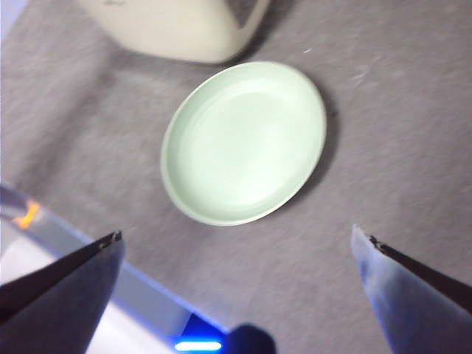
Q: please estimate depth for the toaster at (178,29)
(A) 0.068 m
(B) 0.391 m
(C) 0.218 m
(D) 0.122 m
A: B
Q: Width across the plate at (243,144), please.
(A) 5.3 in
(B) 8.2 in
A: B
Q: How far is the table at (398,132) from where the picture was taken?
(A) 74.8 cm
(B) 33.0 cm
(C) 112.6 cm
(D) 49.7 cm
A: B
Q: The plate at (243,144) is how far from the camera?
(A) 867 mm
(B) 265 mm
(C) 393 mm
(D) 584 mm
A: C
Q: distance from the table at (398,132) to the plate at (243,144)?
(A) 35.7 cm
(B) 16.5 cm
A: B
